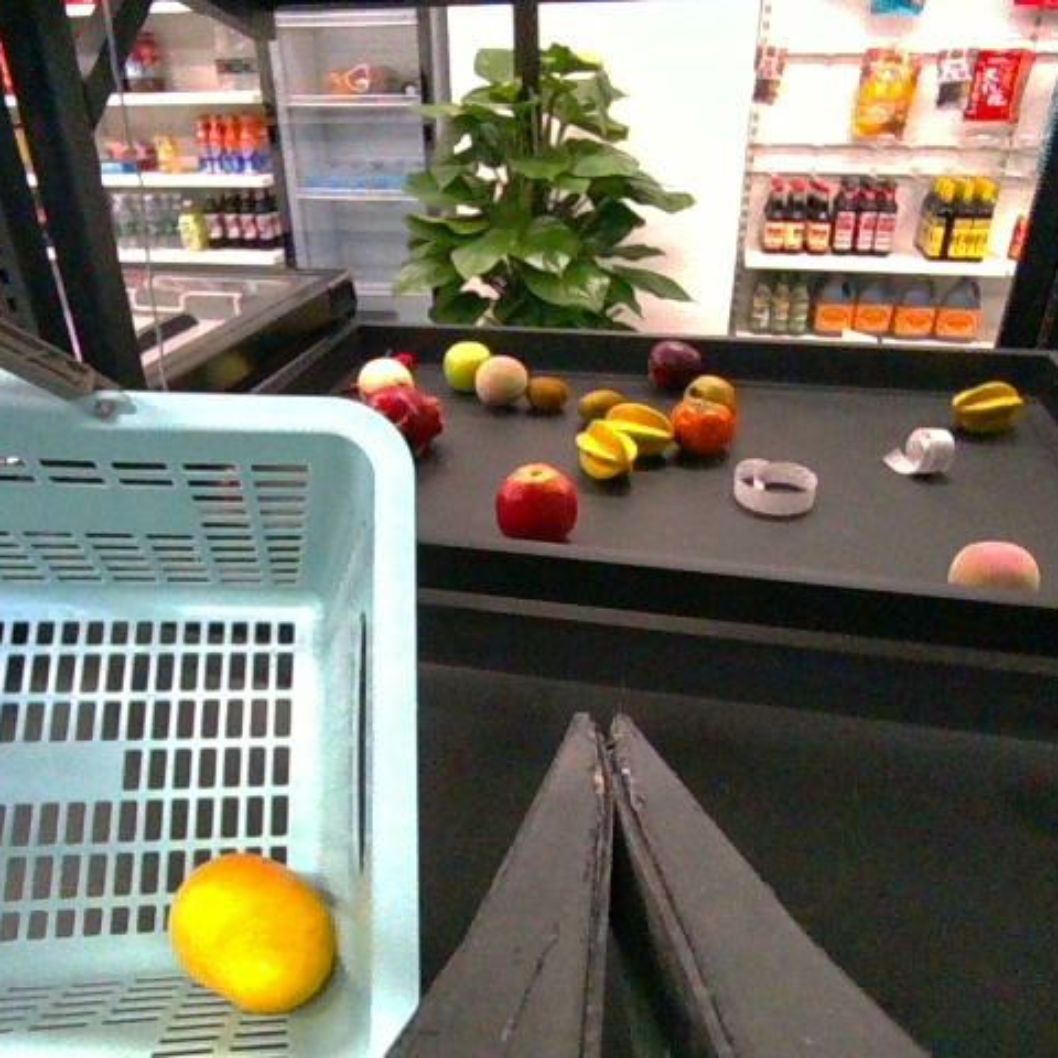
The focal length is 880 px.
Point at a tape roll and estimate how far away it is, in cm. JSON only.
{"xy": [772, 488], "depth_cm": 113.9}
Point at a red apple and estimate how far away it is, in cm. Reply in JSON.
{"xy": [534, 503], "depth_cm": 103.1}
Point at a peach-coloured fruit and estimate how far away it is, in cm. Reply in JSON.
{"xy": [992, 565], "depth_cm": 88.4}
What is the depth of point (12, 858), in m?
0.480
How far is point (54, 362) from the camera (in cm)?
33.7
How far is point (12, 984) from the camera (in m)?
0.458
